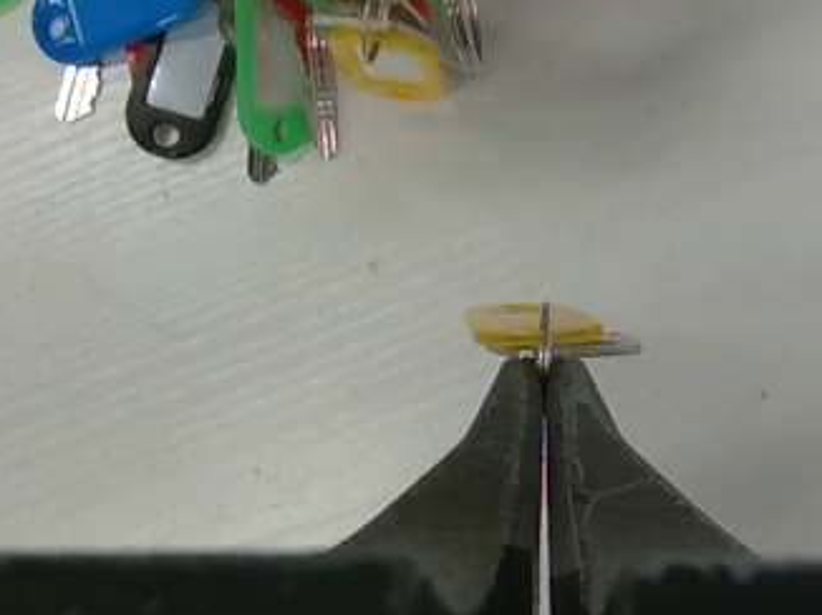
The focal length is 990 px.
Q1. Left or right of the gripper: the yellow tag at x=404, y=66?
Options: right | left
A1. left

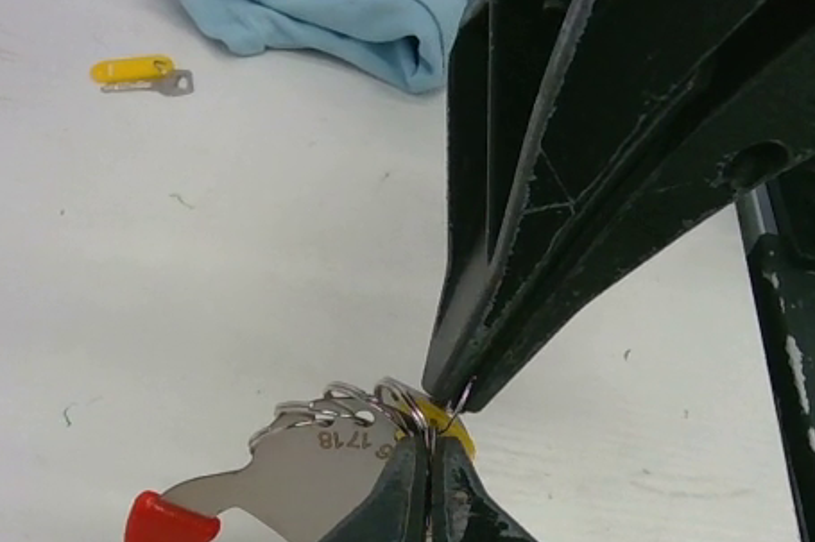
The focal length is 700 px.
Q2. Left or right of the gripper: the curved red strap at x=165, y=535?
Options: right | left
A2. left

